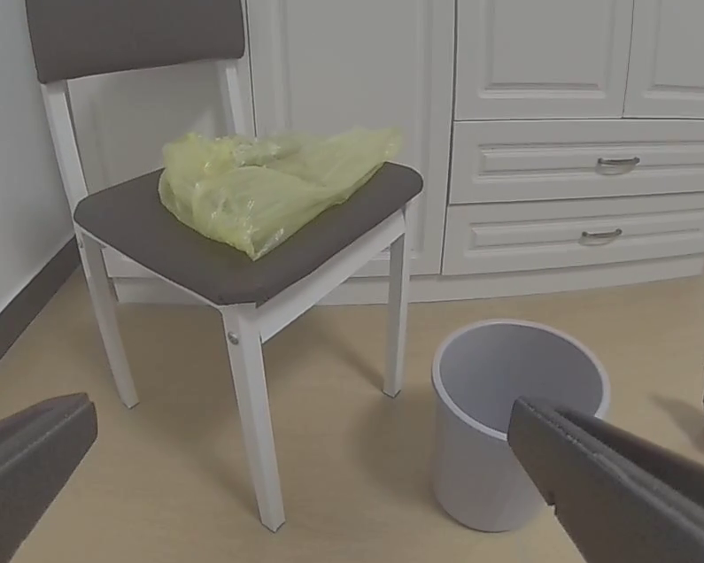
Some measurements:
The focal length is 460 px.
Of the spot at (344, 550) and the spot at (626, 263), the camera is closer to the spot at (344, 550).
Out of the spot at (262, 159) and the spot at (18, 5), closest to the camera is the spot at (262, 159).
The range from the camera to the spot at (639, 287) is 115.4 cm.
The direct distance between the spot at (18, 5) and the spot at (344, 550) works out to 134.8 cm.
